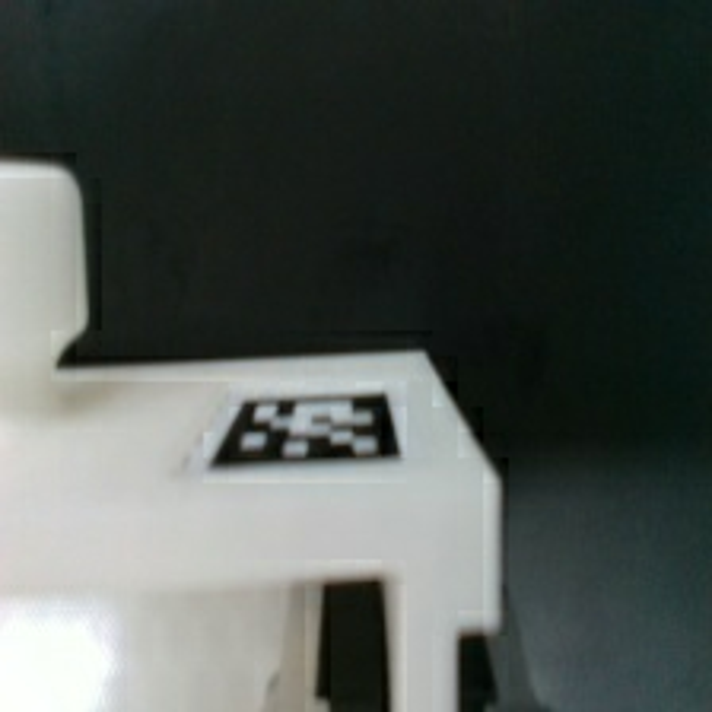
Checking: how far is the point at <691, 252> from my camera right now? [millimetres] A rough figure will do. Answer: approx. 83 mm
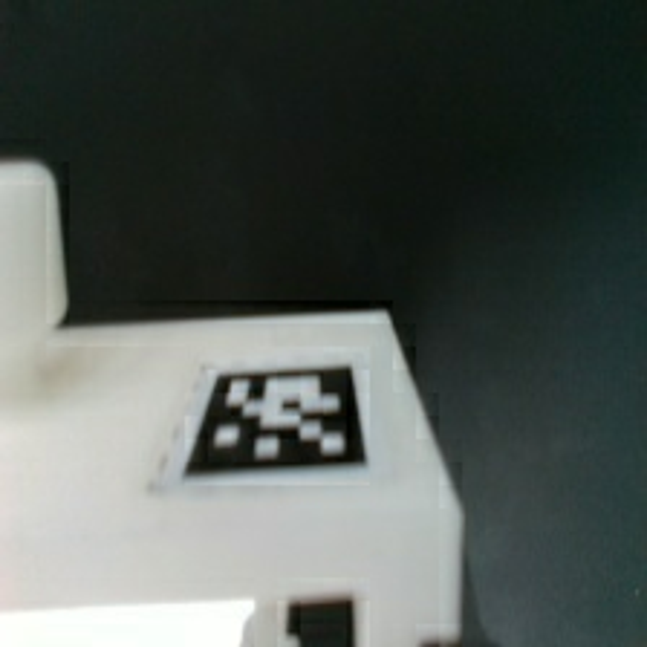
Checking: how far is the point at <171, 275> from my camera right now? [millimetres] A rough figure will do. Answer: approx. 97 mm
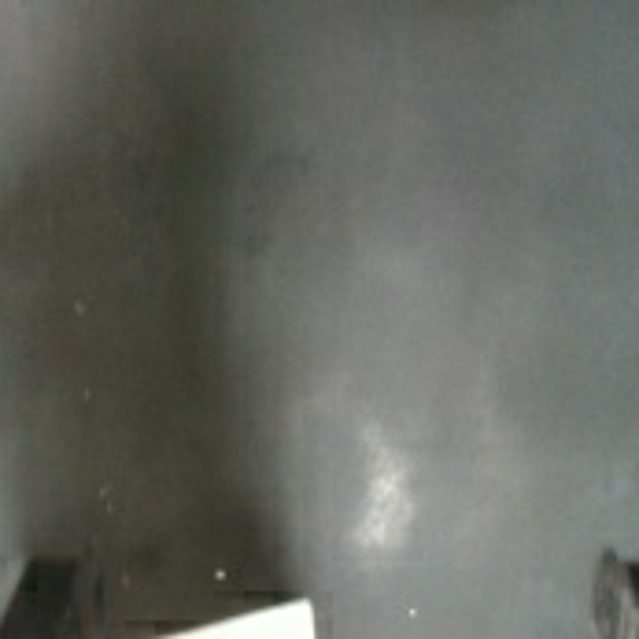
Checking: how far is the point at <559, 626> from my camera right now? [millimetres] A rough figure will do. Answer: approx. 172 mm
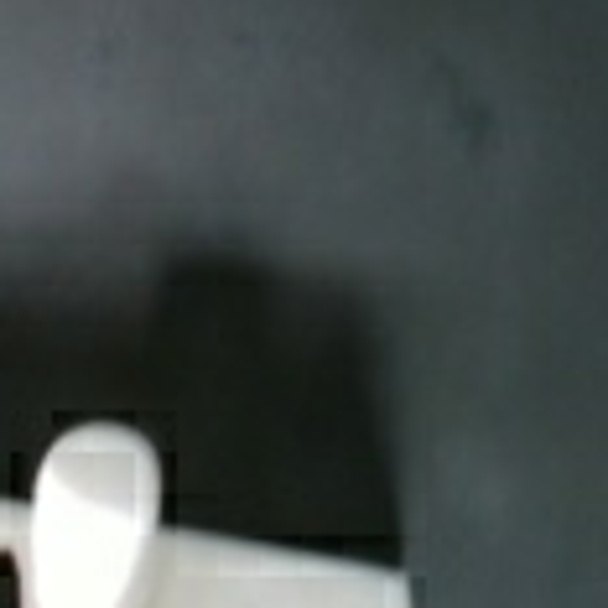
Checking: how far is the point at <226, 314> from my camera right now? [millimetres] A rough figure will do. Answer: approx. 155 mm
